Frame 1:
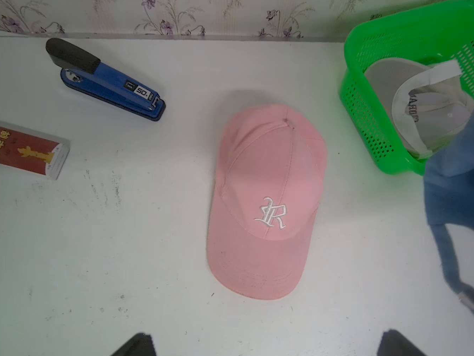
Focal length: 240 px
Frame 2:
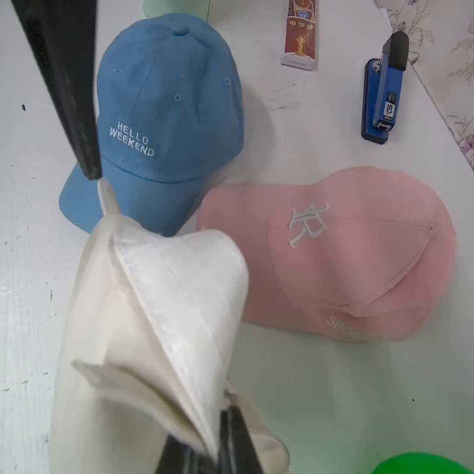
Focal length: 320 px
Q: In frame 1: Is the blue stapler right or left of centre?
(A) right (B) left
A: B
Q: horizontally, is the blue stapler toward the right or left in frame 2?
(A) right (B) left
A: A
